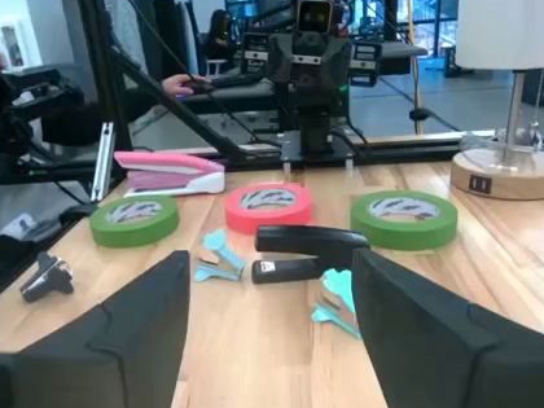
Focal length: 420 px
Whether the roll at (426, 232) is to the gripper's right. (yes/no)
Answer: yes
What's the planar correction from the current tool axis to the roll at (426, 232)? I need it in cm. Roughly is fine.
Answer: right: 20; down: 14
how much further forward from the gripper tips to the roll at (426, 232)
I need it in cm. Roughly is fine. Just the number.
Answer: 31
